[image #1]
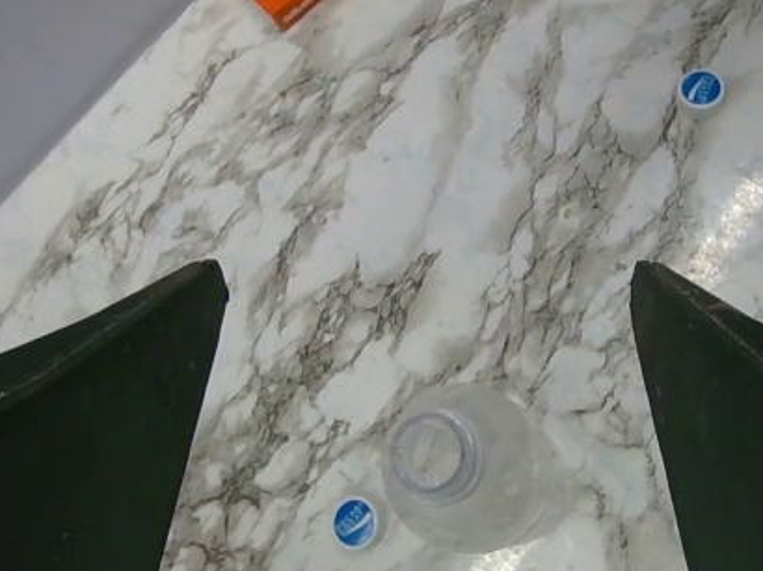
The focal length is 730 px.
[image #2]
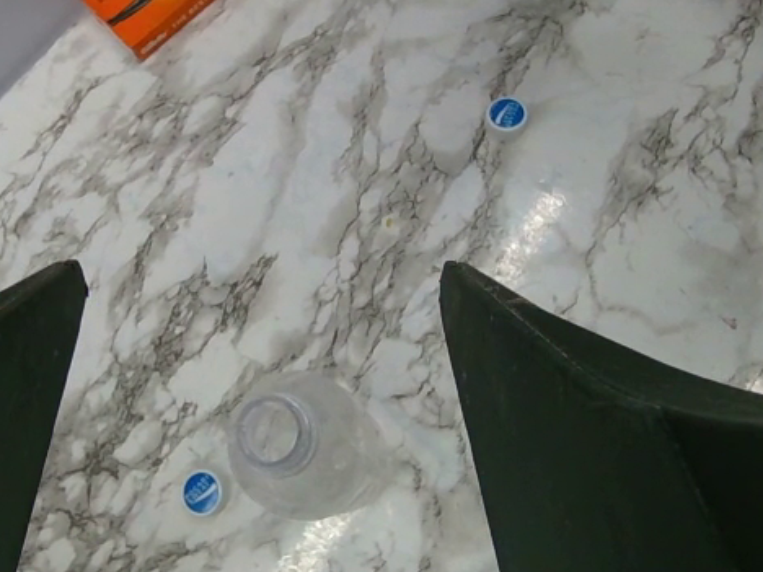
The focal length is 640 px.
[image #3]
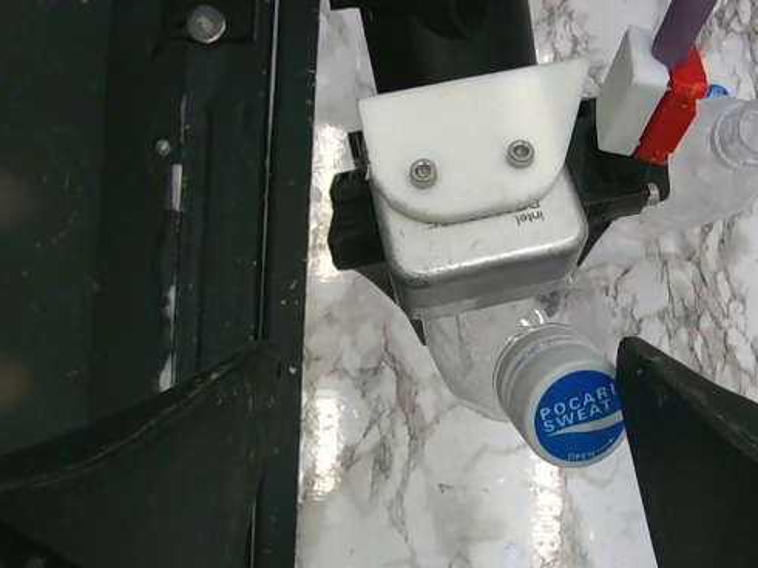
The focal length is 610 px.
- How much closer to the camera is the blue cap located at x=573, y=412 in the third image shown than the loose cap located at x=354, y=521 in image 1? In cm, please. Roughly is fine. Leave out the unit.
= 27
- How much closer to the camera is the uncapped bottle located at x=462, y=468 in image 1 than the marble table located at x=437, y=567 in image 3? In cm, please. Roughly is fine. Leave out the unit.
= 21
